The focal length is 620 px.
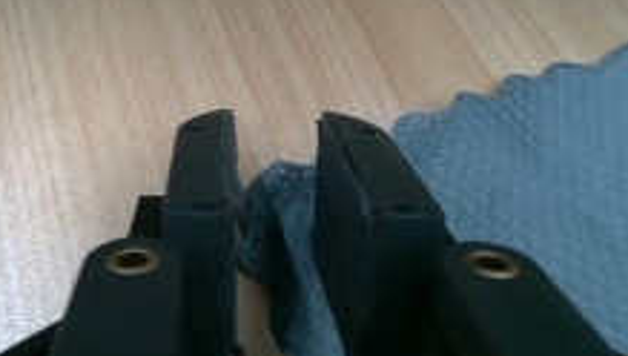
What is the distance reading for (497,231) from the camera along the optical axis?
0.11 metres

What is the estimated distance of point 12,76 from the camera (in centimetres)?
11.9

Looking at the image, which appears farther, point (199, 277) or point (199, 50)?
point (199, 50)

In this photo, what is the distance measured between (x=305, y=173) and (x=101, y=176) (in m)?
0.04

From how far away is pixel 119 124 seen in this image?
0.12 m

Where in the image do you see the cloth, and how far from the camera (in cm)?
(623, 176), 13.1 cm

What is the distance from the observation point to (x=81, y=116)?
4.64 inches

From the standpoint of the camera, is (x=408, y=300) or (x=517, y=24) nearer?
(x=408, y=300)

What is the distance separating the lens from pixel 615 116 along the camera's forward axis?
13.6cm

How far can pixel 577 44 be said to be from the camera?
14.5 cm

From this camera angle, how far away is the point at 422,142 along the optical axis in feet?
0.41

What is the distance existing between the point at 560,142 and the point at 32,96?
10.6 centimetres

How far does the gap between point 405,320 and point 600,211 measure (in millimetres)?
67

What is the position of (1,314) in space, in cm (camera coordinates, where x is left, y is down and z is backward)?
(5.3, 2.3, -9.9)

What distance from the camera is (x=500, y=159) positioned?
0.418ft

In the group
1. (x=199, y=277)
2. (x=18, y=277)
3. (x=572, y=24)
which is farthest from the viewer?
(x=572, y=24)

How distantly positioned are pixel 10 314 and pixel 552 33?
0.12m

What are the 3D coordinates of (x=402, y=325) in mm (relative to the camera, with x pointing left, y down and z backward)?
(-10, 17, -76)
